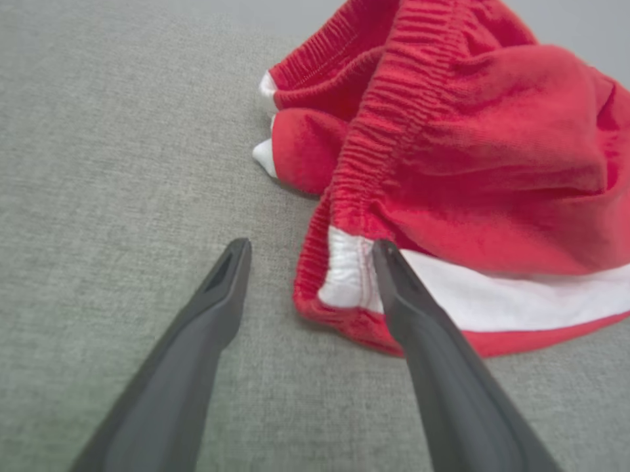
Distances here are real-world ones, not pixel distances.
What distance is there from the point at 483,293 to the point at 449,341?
0.072m

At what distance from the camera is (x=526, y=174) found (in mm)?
106

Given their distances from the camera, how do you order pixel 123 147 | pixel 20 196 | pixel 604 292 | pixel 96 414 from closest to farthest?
pixel 96 414 → pixel 20 196 → pixel 123 147 → pixel 604 292

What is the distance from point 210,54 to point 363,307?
7.51 inches

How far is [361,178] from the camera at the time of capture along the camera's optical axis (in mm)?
104

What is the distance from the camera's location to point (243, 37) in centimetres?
23.8

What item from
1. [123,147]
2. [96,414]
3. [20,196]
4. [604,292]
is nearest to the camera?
[96,414]

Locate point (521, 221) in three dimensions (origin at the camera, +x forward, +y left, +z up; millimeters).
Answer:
(123, -81, 5)

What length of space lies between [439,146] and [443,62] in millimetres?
25

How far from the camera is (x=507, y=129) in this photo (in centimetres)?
9.6

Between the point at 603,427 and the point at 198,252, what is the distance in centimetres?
17.2

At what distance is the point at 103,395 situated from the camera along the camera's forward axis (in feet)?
0.275

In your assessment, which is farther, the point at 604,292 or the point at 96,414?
the point at 604,292

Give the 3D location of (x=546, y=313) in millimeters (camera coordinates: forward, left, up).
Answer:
(135, -99, -33)

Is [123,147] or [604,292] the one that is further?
[604,292]

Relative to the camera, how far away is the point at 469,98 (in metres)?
0.096

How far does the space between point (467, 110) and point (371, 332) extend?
77mm

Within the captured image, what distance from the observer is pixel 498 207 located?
12.0 cm

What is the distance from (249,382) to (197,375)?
0.100 ft

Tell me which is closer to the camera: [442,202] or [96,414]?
[96,414]

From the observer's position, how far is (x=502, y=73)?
3.65 inches

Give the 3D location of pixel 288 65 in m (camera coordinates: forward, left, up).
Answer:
(0.147, 0.012, 0.079)

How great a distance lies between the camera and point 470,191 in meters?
0.115
